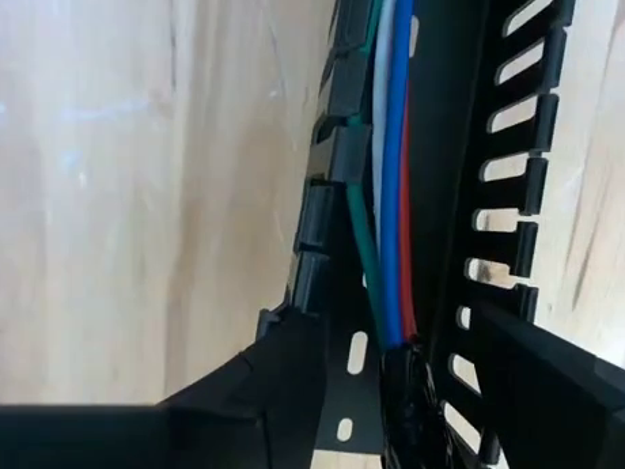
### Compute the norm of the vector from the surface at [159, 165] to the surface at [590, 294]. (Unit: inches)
7.9 in.

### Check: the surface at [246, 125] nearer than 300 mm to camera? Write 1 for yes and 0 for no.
1

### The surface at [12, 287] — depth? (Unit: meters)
0.174 m.

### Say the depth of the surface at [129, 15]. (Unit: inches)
6.3 in.

